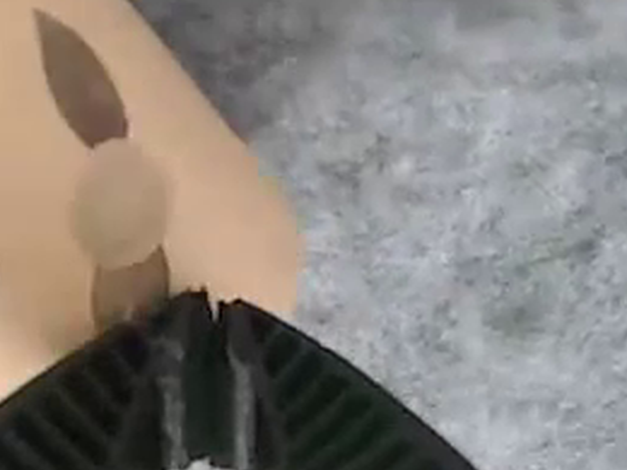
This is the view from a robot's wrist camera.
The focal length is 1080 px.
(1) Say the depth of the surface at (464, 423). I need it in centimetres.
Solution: 18.4 centimetres.
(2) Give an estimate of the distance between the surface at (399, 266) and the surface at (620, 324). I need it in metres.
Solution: 0.038 metres.
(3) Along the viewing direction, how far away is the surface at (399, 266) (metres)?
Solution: 0.171 metres.
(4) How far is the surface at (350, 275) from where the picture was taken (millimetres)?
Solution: 171 millimetres.
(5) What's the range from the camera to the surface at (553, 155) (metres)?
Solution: 0.164 metres.
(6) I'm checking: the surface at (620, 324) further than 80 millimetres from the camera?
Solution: Yes.
